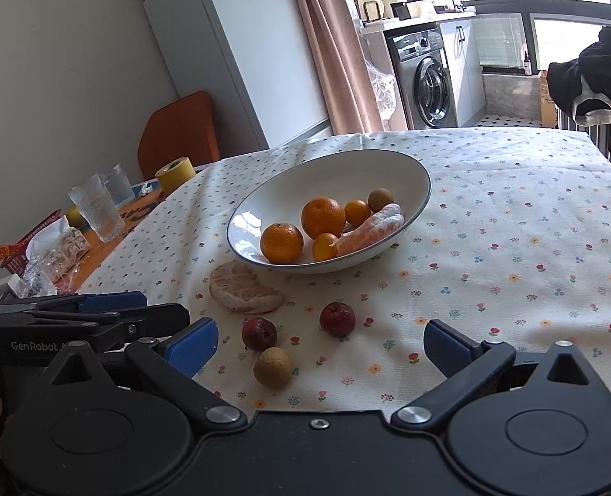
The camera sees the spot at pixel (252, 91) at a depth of 39.5 inches.
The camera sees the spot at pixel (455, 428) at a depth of 1.9 inches.
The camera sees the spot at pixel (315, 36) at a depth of 42.3 inches.
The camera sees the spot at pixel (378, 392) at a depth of 7.2 inches.
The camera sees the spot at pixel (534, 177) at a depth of 11.3 inches.
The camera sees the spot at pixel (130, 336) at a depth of 5.9 inches.
